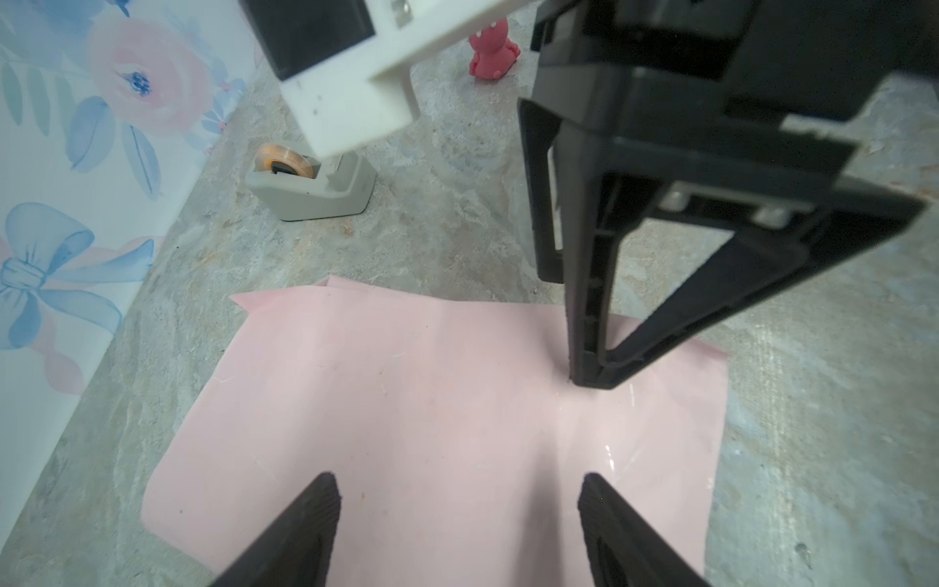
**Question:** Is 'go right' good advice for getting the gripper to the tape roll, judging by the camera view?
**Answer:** no

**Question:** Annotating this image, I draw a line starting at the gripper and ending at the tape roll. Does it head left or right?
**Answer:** left

